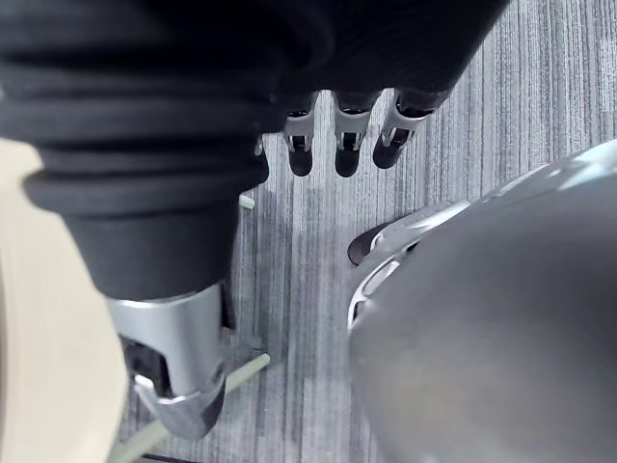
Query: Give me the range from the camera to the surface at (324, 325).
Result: 59.3 cm
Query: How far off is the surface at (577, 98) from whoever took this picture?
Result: 49.4 cm
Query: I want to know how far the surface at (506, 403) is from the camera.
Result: 6.9 cm
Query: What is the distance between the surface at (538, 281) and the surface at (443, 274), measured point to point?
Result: 2.4 cm
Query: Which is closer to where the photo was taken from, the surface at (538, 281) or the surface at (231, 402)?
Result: the surface at (538, 281)
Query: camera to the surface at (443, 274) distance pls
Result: 9.1 cm
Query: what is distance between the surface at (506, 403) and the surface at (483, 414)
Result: 0.6 cm
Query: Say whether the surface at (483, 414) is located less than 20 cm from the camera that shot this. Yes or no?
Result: yes
